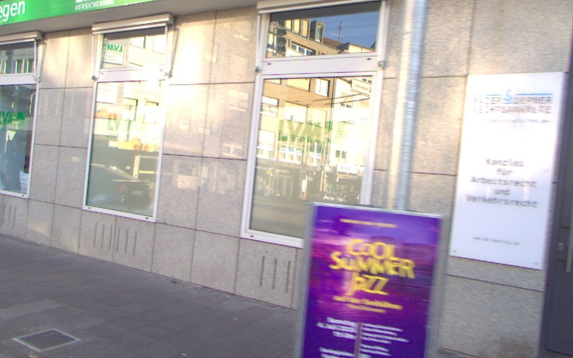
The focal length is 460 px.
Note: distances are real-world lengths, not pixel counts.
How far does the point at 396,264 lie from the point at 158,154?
417 centimetres

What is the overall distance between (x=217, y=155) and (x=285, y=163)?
2.90ft

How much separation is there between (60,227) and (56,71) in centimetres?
234

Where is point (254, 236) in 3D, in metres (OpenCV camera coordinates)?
(-0.37, 0.62, 5.17)

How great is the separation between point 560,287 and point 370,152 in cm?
212

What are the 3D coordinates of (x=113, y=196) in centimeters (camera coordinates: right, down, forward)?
(-255, 25, 659)

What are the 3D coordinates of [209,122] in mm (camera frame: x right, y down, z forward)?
(-940, -663, 5564)

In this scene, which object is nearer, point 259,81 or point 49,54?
point 259,81

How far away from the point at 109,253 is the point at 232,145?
2.43 metres

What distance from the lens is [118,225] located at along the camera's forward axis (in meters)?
6.14

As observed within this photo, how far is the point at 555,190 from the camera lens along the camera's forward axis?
12.8ft

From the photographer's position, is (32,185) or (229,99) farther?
(32,185)

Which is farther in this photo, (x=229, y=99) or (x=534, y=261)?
(x=229, y=99)

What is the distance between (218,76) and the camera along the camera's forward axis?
556cm

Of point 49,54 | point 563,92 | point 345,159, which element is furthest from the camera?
point 49,54

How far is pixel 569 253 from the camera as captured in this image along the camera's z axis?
4455 mm

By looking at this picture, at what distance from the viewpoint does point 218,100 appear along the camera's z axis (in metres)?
5.52

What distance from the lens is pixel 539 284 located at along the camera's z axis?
3.90 m

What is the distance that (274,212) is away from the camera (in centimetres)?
531

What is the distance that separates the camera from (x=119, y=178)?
6923 millimetres

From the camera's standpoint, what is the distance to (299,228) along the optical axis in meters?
4.92

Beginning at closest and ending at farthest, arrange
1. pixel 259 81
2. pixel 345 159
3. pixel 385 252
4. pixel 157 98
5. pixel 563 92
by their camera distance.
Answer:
pixel 385 252
pixel 563 92
pixel 345 159
pixel 259 81
pixel 157 98

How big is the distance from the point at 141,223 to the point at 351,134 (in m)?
3.04
